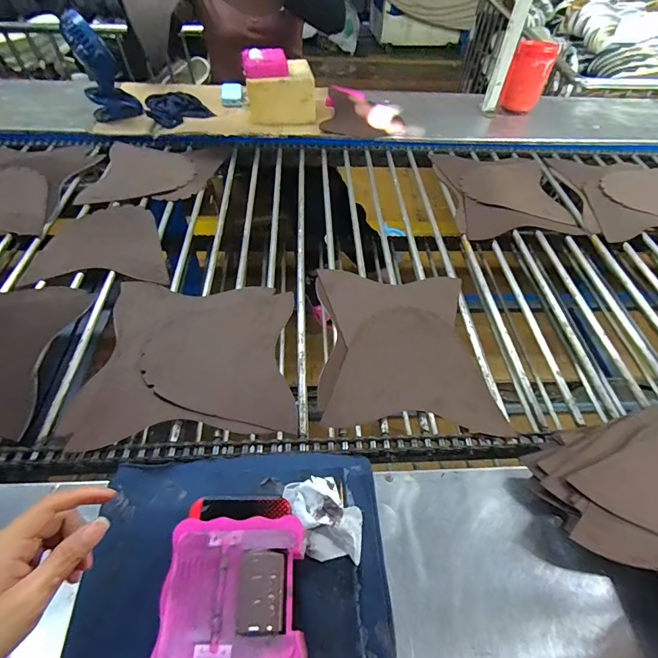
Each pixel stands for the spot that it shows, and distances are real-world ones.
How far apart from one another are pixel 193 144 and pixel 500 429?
0.95 metres

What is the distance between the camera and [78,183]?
89.0 cm

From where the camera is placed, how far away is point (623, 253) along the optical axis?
836mm

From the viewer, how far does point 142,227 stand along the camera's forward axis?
82.8 centimetres

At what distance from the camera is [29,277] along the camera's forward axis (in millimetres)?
701

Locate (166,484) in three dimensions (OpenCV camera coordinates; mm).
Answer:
(-189, 181, 464)

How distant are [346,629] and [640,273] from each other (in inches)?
33.12

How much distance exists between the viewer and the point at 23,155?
0.95 meters

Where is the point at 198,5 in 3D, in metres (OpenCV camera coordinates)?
(-0.379, -0.939, 1.158)

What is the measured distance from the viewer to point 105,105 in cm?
103.2

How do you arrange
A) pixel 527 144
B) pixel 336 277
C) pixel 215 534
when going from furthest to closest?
pixel 527 144 > pixel 336 277 > pixel 215 534

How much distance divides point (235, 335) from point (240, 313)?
1.67 inches

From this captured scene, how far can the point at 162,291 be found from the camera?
0.67m

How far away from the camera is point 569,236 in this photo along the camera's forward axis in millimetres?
865

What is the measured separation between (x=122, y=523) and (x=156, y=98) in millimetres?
1072

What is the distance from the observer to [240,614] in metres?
0.29

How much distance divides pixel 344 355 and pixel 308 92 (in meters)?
0.76

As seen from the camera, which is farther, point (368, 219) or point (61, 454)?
point (368, 219)

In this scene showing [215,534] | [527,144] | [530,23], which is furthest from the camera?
[530,23]

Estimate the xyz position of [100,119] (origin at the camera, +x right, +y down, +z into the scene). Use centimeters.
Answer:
(-60.6, -55.6, 105.8)

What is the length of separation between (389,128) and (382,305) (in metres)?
0.64

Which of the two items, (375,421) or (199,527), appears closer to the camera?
(199,527)

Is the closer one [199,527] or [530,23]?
[199,527]
